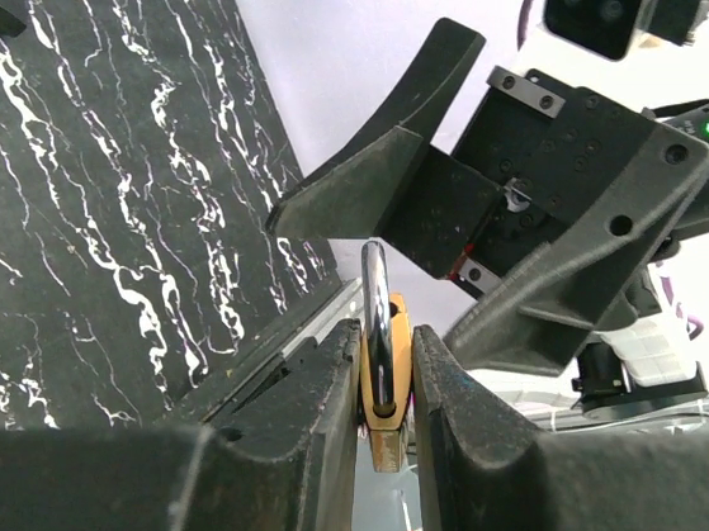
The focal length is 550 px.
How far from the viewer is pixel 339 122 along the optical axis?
0.803m

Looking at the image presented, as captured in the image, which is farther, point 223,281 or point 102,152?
point 223,281

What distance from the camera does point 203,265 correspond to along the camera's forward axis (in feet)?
1.935

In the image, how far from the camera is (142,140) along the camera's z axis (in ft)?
1.817

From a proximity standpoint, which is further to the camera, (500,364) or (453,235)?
(453,235)

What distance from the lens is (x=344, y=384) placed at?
0.324 ft

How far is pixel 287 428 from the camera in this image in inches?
3.01

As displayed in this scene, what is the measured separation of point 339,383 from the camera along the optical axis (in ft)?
0.319

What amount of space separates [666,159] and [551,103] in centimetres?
5.7

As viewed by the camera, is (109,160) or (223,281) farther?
(223,281)

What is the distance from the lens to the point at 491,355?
0.585 feet

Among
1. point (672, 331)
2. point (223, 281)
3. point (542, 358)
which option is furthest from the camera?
point (223, 281)

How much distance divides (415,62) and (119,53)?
0.429m

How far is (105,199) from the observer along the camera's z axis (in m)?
0.497

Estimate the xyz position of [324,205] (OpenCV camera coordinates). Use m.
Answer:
(-0.011, -0.022, 0.209)

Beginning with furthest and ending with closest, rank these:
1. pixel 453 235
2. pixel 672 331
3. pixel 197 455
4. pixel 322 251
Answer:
pixel 322 251 > pixel 672 331 > pixel 453 235 > pixel 197 455

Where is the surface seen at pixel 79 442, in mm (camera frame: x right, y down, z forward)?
(-17, 11, 34)

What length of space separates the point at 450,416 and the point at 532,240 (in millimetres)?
167

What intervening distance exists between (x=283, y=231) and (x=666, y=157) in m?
0.138

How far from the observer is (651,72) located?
628 millimetres

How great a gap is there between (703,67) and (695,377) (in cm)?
37.2

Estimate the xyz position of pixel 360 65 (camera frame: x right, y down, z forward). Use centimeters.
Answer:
(1.0, -27.9, 76.4)
